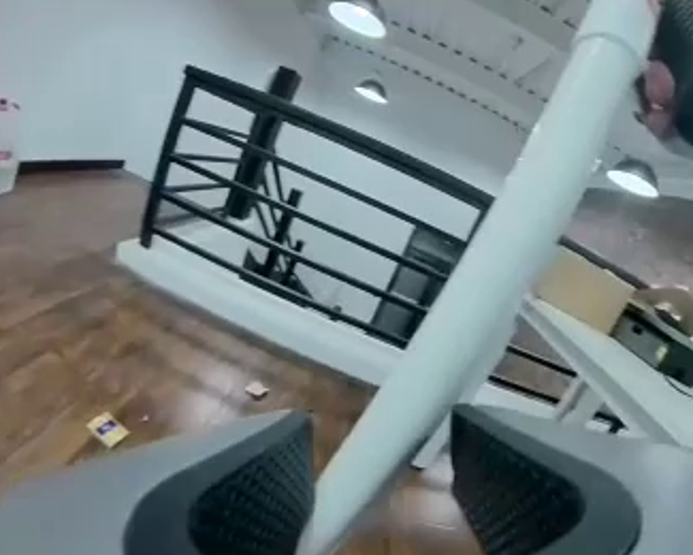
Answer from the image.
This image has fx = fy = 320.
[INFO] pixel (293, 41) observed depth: 4.30 m
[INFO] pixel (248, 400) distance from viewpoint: 1.11 m
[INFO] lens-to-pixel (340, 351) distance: 1.48 m
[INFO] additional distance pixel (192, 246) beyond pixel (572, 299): 0.82 m
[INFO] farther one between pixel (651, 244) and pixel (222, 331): Pixel (651, 244)
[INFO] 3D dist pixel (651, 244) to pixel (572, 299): 4.27 m
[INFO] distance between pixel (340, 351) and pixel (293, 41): 4.96 m
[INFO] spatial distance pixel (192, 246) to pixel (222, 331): 0.44 m
